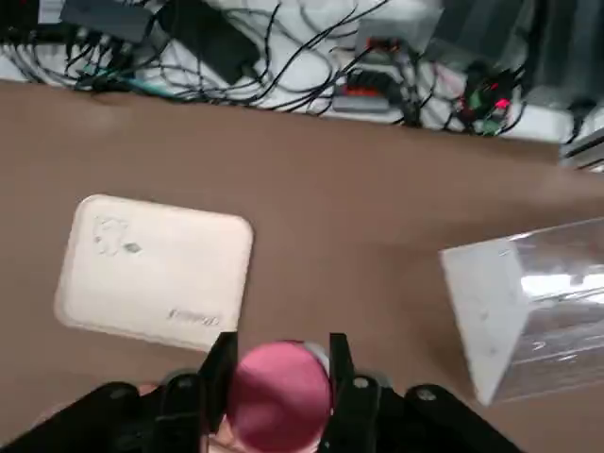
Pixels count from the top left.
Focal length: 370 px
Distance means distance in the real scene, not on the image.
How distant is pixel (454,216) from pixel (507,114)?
19.3 centimetres
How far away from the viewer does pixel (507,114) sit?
60.5 centimetres
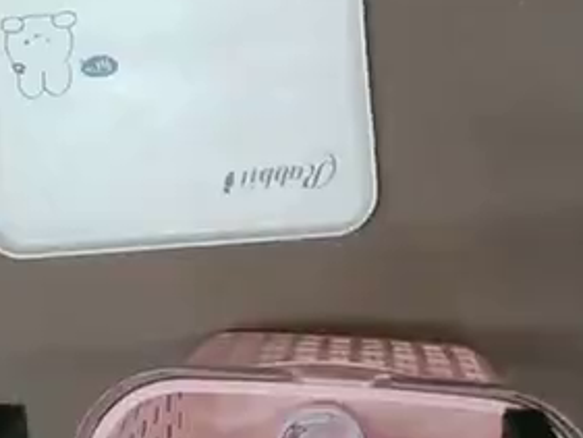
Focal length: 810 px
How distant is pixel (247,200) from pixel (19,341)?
21.6 centimetres
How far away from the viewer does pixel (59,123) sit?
62.2 centimetres
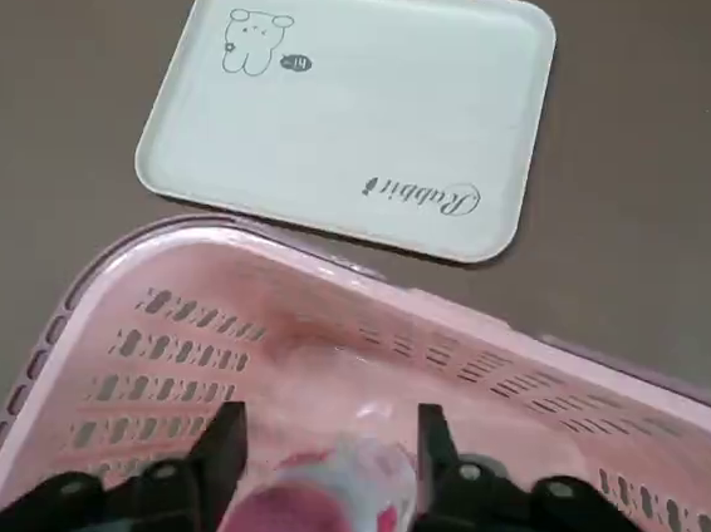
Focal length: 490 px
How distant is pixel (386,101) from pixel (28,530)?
36.4 centimetres
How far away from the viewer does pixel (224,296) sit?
25.7 centimetres
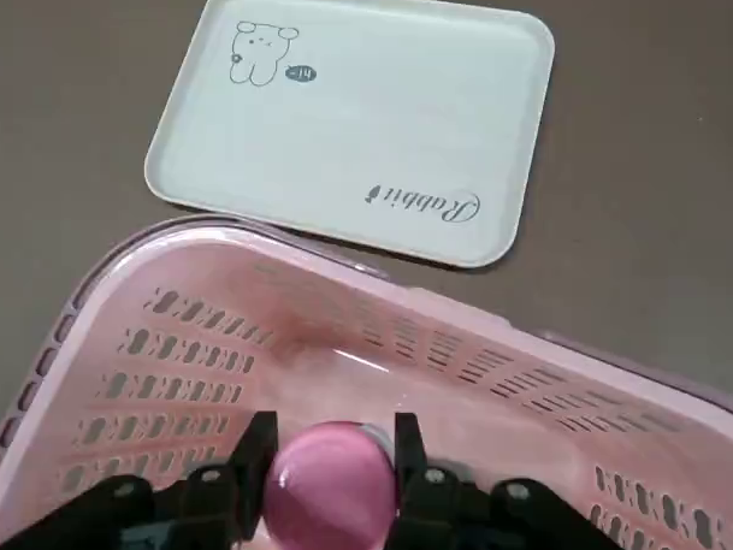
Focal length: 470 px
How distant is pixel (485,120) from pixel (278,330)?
23.1 centimetres
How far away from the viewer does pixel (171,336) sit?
23.6 centimetres
